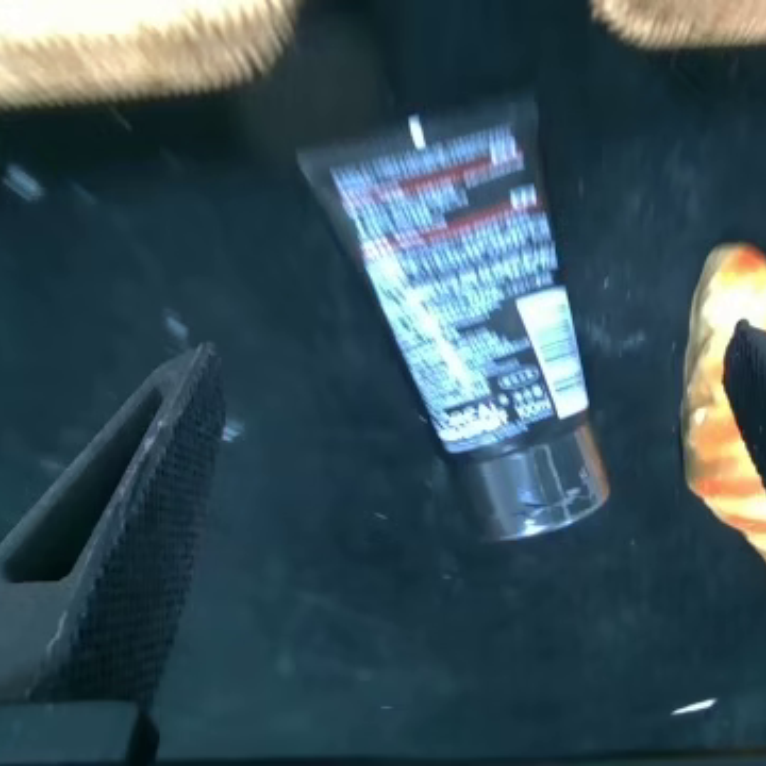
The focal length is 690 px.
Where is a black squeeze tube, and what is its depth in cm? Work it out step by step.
Pixel: (464, 320)
Opposite edges: (413, 117), (494, 539)
Apparent span = sqrt((494 - 413)**2 + (539 - 117)**2) = 430 px
Real span ~ 13.3 cm
Depth = focal length * real span / apparent span = 690 * 13.3 / 430 = 21.3 cm
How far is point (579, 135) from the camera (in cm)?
23.0
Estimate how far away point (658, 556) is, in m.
0.27
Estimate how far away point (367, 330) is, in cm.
22.5
